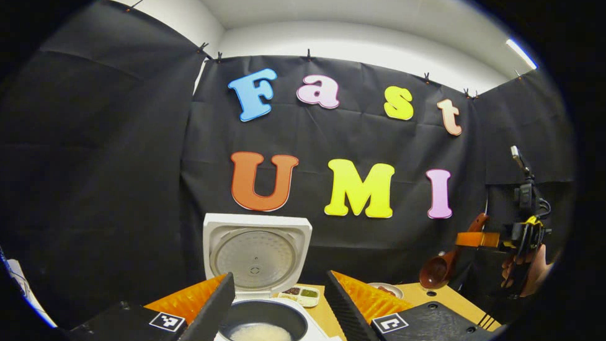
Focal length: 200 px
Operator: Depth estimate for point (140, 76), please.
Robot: I'd say 53.2 cm.
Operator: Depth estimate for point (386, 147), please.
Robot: I'd say 90.7 cm.
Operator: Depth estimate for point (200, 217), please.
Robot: I'd say 81.1 cm.
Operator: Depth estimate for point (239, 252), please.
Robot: I'd say 36.6 cm.
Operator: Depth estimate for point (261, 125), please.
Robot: I'd say 91.5 cm.
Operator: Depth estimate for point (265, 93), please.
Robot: I'd say 94.3 cm.
